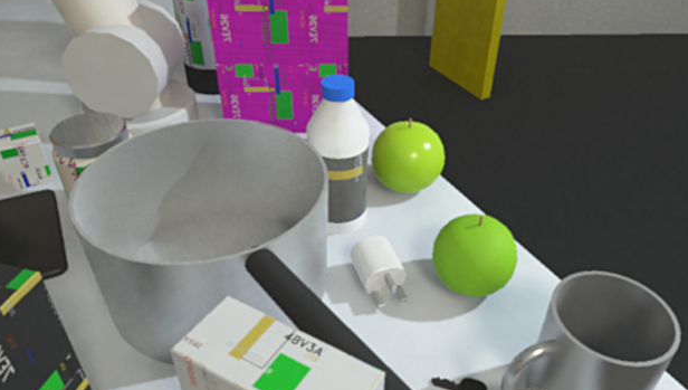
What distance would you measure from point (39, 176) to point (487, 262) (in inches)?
19.61

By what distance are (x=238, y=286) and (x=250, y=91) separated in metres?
0.361

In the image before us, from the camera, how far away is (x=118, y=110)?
695mm

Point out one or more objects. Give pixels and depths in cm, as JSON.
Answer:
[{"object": "key", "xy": [465, 389], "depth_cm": 43.6}, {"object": "box", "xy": [276, 34], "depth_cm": 67.2}, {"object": "pot", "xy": [211, 216], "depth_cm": 60.7}]

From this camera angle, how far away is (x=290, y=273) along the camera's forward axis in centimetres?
37.4

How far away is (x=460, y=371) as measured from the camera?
1.486 ft

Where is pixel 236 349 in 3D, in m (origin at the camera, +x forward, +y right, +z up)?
(0.255, -0.047, -0.068)

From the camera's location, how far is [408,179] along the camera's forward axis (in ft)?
1.988

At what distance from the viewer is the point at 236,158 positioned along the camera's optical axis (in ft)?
1.868

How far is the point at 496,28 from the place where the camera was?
225.5 centimetres

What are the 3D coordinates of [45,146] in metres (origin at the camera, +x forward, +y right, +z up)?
(0.722, -0.365, 0.059)

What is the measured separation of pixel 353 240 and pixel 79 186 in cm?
25.4

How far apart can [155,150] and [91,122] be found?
84 mm

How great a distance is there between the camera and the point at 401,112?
234.3cm

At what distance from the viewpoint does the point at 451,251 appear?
1.590 feet
